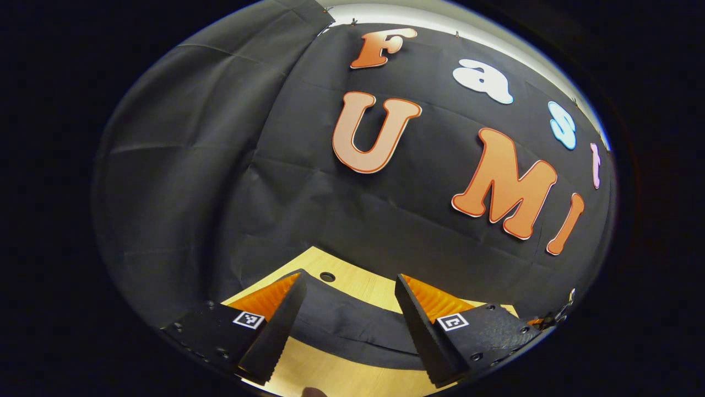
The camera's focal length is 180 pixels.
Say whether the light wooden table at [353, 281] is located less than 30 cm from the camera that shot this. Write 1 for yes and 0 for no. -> 0
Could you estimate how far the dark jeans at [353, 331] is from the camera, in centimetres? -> 35 cm
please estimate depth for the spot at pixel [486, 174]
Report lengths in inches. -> 16 in
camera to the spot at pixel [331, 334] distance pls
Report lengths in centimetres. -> 32 cm
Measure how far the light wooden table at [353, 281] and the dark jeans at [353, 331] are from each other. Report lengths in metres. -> 0.27 m
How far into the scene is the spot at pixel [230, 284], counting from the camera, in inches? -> 26 in
